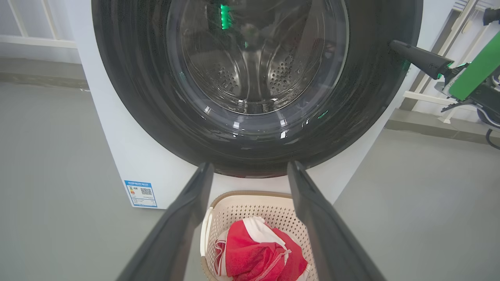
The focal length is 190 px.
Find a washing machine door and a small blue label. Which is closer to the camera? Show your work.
Washing machine door: pixel (129, 98), depth ≈ 33.3 cm
Small blue label: pixel (140, 193), depth ≈ 54.0 cm
Comparison: 33.3 < 54.0
Closer: washing machine door
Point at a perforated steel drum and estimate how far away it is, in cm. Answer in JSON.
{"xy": [254, 74], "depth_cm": 38.8}
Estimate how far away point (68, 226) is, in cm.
52.6
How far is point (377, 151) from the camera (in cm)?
114.2
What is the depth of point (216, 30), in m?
0.336
